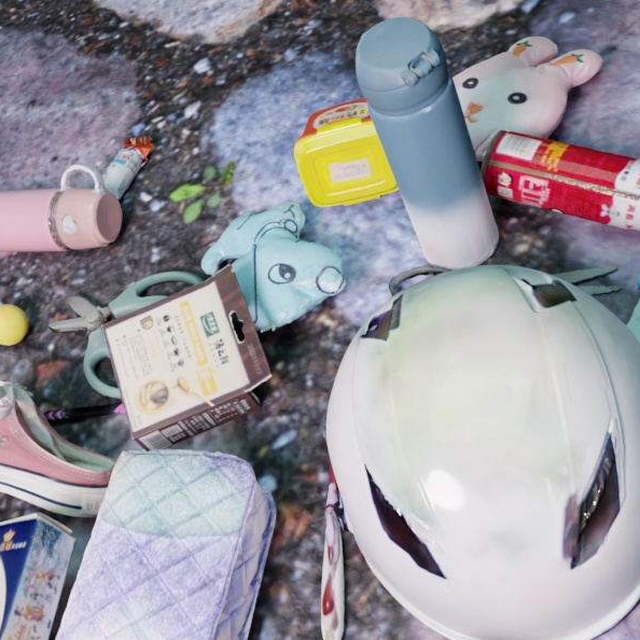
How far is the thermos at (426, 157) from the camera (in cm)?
74.9
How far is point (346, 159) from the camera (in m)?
0.857
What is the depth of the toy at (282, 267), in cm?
86.6
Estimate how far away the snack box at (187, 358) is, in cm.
82.0
